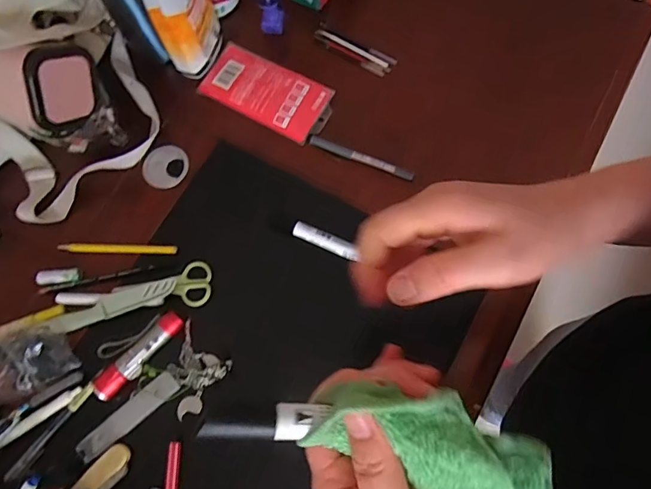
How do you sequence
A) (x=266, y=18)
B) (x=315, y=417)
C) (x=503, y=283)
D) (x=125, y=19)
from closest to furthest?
(x=315, y=417) < (x=503, y=283) < (x=125, y=19) < (x=266, y=18)

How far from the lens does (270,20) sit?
649 mm

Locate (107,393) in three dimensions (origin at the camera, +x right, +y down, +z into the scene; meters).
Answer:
(-0.230, 0.156, 0.503)

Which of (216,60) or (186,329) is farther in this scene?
(216,60)

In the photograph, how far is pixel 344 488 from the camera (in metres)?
0.225

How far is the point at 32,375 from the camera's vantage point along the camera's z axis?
51.8 cm

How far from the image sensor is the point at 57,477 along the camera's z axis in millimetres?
490

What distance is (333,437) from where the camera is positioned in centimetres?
22.0

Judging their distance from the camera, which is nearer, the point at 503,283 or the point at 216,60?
the point at 503,283

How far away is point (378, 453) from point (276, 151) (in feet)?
1.542

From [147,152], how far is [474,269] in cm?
48.6

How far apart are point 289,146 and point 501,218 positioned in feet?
1.342

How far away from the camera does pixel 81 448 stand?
0.501 m

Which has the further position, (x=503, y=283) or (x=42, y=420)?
(x=42, y=420)

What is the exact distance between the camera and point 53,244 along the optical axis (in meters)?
0.580

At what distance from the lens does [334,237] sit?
55.1cm

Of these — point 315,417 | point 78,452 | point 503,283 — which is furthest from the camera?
point 78,452

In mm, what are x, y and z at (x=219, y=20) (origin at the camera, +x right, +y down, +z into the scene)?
(-148, -312, 664)

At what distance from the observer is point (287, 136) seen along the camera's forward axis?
2.010ft

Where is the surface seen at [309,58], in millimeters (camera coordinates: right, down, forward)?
(-22, -257, 661)

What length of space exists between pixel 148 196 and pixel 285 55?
26.9cm

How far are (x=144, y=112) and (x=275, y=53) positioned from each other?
0.196m

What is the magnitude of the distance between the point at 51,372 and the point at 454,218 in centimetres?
48.2
